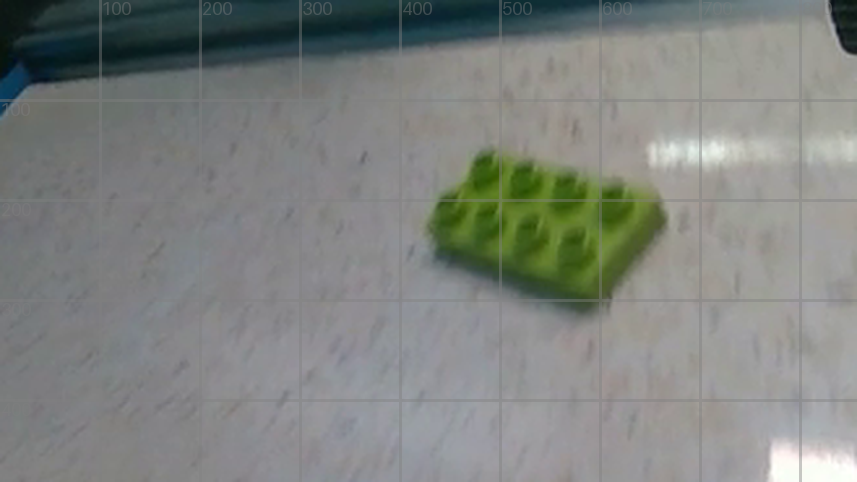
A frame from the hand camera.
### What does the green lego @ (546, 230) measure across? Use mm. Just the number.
35

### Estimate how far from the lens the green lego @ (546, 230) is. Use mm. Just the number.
260

